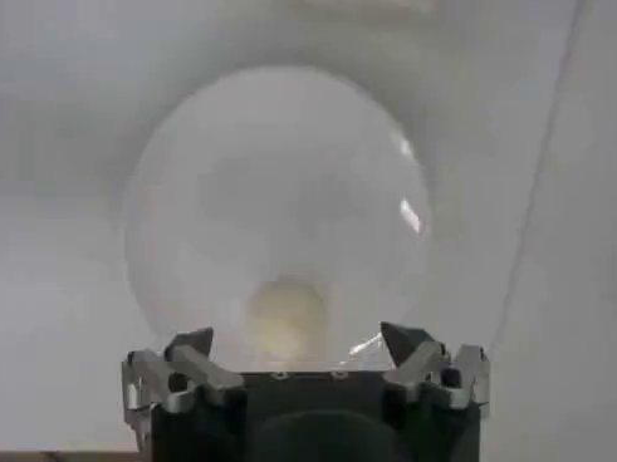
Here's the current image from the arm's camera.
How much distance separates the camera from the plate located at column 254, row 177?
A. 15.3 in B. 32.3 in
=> A
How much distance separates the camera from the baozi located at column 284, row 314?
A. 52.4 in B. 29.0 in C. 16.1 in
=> C
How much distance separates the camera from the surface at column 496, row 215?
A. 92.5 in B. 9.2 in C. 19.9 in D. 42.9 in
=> C
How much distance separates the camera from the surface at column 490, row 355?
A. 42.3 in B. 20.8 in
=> B
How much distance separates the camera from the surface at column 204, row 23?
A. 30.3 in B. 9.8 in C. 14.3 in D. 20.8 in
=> C
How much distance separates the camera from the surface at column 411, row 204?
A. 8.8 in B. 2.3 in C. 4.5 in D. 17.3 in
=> D
